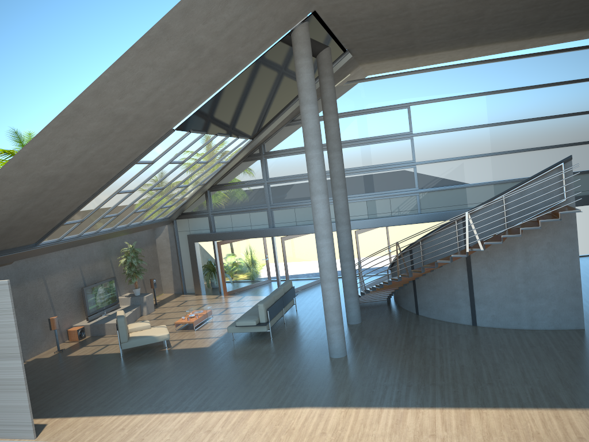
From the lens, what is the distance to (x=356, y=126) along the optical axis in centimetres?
1638

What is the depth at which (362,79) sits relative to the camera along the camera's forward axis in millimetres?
16130

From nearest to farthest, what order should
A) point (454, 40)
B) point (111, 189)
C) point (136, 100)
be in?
point (136, 100), point (111, 189), point (454, 40)

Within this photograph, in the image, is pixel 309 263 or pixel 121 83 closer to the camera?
pixel 121 83

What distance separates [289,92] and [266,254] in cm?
755

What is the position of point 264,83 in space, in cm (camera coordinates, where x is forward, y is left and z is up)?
(1201, 71, 323)

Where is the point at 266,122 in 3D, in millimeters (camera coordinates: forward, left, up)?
(15119, 844, 2924)

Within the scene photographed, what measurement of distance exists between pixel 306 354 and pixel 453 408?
3.95 meters

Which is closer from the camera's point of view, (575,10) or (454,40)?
(575,10)

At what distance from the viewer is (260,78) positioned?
11542mm

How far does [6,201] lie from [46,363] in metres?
5.37

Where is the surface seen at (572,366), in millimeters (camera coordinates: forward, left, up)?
(8957, -4884, -2550)

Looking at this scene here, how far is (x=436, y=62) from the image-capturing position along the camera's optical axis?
17.0 m

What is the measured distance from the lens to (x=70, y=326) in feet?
49.2

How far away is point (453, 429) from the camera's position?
7.36m

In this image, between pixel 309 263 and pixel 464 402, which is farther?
pixel 309 263

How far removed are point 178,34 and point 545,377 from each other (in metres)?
8.21

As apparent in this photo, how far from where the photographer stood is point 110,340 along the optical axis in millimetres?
14217

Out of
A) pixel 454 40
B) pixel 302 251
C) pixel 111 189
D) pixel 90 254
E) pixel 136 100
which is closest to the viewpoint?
pixel 136 100

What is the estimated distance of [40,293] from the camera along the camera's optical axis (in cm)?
1401

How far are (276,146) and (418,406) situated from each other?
1090 centimetres

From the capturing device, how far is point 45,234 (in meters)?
12.3

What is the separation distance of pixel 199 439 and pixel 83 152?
18.1 feet
